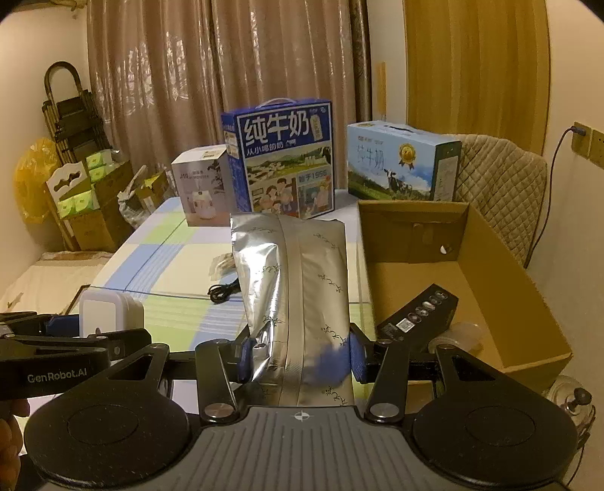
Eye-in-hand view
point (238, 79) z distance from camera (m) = 1.36
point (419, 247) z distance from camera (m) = 0.49
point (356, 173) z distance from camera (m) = 0.73
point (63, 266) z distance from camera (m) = 1.12
